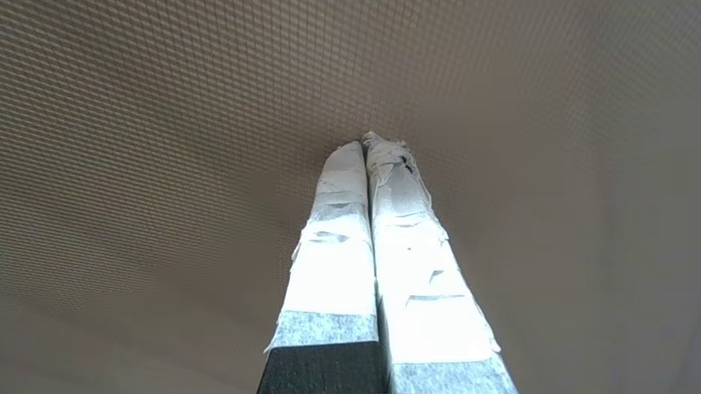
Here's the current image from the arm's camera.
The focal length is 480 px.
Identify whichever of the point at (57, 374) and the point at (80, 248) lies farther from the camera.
Measured from the camera, the farther of the point at (57, 374) and the point at (80, 248) is the point at (57, 374).
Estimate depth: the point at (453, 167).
From the lens, the point at (453, 167) is about 21.6 cm away.
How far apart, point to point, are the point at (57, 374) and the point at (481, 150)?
Measured point to point, the point at (57, 374) and the point at (481, 150) are 31.1 cm apart.
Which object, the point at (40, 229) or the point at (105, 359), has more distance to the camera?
Of the two, the point at (40, 229) and the point at (105, 359), the farther is the point at (105, 359).
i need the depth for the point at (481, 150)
The point at (481, 150) sits 21.2 cm from the camera.
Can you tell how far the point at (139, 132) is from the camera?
The distance between the camera and the point at (139, 132) comes out to 18.7 cm.
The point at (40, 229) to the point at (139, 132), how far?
A string stretched from the point at (40, 229) to the point at (139, 132) would measure 8.2 cm.
